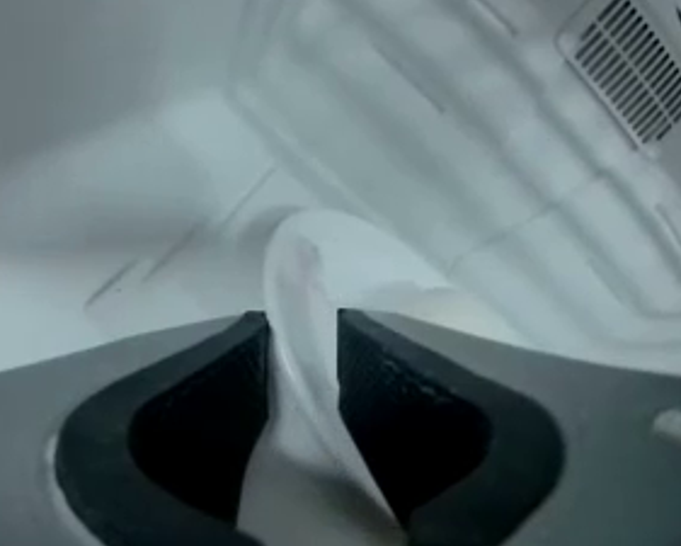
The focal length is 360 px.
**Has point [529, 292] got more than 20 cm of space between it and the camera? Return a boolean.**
True

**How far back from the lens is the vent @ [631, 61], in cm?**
Around 15.9 cm.

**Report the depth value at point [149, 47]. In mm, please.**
88 mm.

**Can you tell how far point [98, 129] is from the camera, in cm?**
Approximately 10.0 cm.

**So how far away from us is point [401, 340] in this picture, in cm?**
It's about 9.7 cm away.

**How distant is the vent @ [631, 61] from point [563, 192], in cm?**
Straight line: 9.0 cm.

